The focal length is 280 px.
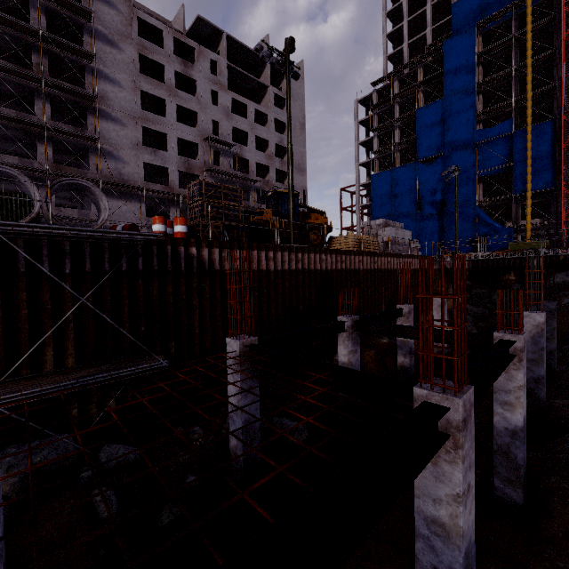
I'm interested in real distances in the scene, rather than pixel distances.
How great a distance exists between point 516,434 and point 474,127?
150 ft

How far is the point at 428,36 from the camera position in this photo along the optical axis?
48406 millimetres

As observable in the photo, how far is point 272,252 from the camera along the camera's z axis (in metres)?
13.9

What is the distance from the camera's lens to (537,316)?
10.6 m

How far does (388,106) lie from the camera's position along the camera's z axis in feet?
164

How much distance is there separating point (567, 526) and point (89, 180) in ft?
121

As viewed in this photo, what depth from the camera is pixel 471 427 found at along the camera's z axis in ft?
13.0

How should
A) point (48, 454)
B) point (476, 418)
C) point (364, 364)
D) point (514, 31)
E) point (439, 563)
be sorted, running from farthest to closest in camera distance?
point (514, 31) → point (364, 364) → point (476, 418) → point (48, 454) → point (439, 563)

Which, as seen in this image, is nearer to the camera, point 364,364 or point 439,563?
point 439,563

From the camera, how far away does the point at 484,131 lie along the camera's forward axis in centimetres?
3844

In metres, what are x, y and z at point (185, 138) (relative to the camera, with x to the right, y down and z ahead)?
(-12.35, -18.22, 35.44)

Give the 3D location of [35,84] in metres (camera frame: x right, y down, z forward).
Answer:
(-22.48, -18.07, 25.64)

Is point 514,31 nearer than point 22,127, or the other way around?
point 22,127

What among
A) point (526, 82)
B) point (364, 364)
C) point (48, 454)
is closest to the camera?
point (48, 454)

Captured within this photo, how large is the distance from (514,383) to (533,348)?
5001 millimetres

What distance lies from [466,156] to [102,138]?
45.8 meters

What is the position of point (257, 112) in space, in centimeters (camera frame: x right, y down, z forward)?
(-427, -2708, 4478)

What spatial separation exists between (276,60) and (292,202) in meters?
7.72

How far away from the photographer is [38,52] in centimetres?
2598

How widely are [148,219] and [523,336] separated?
34412 mm

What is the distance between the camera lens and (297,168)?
161 ft

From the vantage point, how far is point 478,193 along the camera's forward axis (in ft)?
133

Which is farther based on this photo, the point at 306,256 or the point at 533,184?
the point at 533,184
